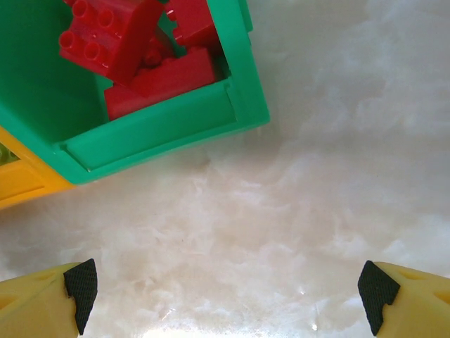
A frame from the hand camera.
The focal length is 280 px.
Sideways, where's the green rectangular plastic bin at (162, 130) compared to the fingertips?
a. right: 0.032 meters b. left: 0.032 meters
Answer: b.
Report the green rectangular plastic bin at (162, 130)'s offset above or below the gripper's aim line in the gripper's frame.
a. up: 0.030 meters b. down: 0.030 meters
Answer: a.
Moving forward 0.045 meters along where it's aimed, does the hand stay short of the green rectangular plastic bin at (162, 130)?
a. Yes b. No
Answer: a.
